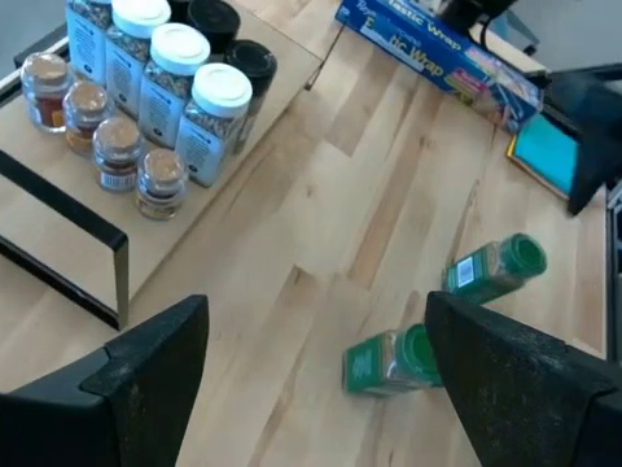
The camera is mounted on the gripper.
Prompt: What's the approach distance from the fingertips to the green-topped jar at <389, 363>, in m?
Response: Approximately 0.183 m

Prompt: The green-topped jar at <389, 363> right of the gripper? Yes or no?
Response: Yes

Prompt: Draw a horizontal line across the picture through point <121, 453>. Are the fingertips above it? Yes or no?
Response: Yes

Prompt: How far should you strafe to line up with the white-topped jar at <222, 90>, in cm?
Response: Left by 5.1 cm

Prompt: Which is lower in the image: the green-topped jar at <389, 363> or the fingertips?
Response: The green-topped jar at <389, 363>

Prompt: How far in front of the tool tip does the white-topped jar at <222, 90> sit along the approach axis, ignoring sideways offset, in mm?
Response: Approximately 238 mm

